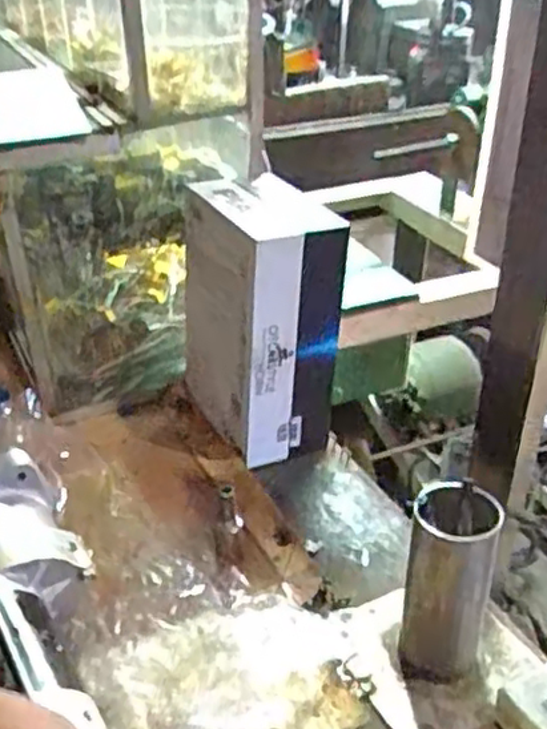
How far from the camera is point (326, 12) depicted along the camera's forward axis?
189.8 cm

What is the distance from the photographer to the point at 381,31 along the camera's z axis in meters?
1.898

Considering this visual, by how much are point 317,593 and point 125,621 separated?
0.140 meters

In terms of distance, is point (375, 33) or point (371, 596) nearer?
point (371, 596)

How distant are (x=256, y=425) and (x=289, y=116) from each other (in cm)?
107.9

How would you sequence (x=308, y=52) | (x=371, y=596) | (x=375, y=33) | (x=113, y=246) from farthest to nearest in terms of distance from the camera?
1. (x=375, y=33)
2. (x=308, y=52)
3. (x=113, y=246)
4. (x=371, y=596)

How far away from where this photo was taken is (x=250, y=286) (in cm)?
64.6

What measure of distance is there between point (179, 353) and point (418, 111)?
1.056 metres

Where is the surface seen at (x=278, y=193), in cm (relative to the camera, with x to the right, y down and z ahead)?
(0.4, -14.5, 70.9)

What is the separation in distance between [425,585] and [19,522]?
25.9cm

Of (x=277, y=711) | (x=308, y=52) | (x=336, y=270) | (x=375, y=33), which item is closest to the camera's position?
(x=277, y=711)

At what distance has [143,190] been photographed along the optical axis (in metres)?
0.807

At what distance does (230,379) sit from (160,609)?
23.8cm

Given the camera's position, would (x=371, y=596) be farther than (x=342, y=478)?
No

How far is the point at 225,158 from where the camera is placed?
32.06 inches

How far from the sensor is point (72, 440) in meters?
0.732

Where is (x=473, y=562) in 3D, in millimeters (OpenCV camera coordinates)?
(114, 113, 471)

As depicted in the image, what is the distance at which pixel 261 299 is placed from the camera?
64.1cm

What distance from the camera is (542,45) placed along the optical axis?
469mm

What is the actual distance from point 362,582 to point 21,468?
25.7 cm

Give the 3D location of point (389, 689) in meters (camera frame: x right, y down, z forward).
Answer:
(0.074, 0.209, 0.522)

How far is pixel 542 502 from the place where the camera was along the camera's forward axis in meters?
1.818

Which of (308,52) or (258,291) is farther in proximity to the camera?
(308,52)
